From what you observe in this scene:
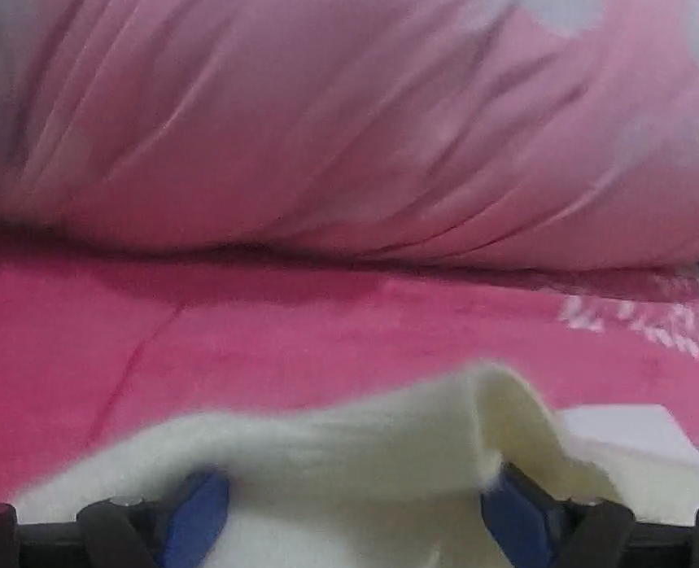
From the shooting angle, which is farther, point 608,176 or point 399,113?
point 608,176

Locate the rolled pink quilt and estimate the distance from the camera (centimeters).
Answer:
(306, 55), 19.8 centimeters

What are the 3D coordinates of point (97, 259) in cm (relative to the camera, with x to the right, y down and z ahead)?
(-10.2, -1.1, 23.0)

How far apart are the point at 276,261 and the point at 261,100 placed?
0.268ft

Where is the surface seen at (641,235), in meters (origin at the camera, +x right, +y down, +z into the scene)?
(0.167, -0.030, 0.319)

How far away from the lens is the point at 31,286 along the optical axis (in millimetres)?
208

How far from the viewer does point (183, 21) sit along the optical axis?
0.583 ft

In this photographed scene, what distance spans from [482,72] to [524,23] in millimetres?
37

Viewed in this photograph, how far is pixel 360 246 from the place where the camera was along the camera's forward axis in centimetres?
26.0

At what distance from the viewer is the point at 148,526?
0.316ft

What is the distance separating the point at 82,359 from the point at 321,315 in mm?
97

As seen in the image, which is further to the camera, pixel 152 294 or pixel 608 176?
pixel 608 176

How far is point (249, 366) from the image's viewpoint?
207mm

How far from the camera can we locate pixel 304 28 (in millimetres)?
193

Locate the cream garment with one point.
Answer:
(348, 439)

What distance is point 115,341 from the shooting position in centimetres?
19.8

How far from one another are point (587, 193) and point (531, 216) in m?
0.034

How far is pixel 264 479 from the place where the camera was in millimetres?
134

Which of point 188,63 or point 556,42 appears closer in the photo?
point 188,63
